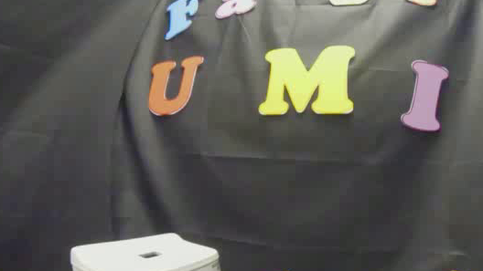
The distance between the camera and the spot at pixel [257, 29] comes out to 53 inches.
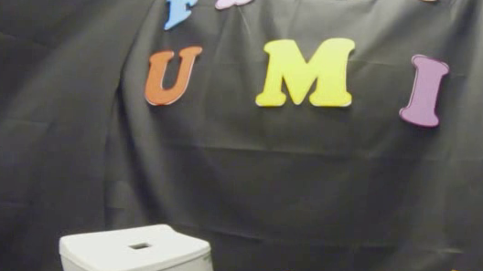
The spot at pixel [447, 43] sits 36 inches from the camera.
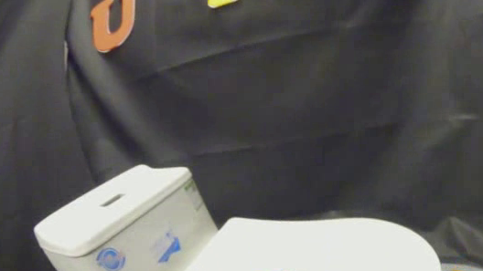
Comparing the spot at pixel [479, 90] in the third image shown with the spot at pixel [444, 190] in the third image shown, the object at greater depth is the spot at pixel [444, 190] in the third image shown.
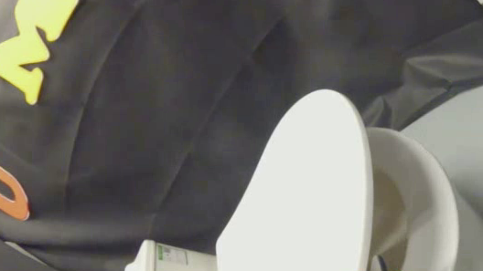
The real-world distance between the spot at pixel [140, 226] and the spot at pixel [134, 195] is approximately 7 inches.
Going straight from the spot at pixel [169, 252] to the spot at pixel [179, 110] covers 19 inches.
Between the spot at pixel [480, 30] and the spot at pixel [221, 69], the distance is 28 inches.
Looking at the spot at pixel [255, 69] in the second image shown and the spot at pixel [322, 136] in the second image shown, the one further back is the spot at pixel [255, 69] in the second image shown.
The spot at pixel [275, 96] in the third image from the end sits 47 inches from the camera.
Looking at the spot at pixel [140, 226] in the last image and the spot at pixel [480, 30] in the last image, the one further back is the spot at pixel [140, 226] in the last image.
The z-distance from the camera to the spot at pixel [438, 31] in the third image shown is 28 inches.
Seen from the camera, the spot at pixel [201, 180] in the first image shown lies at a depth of 53 inches.
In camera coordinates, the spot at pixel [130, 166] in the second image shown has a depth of 59 inches.
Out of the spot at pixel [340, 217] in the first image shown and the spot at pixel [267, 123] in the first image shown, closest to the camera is the spot at pixel [340, 217] in the first image shown.
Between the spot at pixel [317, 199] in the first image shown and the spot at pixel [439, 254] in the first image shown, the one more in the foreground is the spot at pixel [439, 254] in the first image shown.
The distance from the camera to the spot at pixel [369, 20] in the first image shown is 44 inches.
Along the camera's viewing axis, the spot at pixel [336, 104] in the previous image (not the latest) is 37 inches out.
